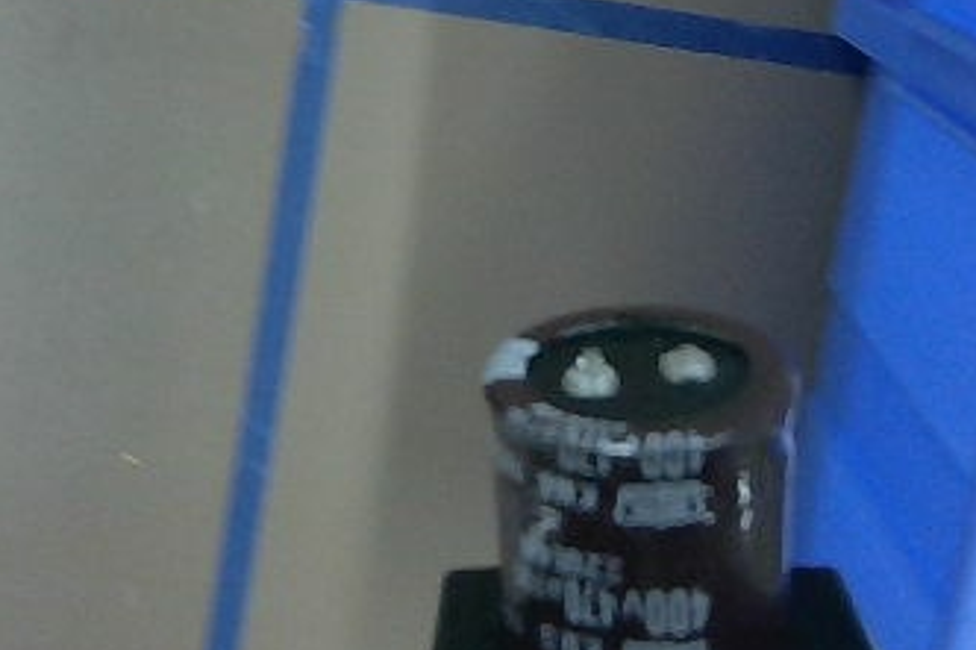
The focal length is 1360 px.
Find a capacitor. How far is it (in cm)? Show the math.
Location: (639, 416)
Endpoints: (504, 582), (783, 582)
Apparent size = 783 − 504 = 279 px
Physical size ≈ 2.7 cm
Distance from the camera = focal length × physical size ÷ apparent size = 1360 × 2.7 ÷ 279 = 13.2 cm
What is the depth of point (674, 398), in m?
0.129
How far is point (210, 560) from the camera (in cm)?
38.8
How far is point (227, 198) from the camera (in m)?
0.358
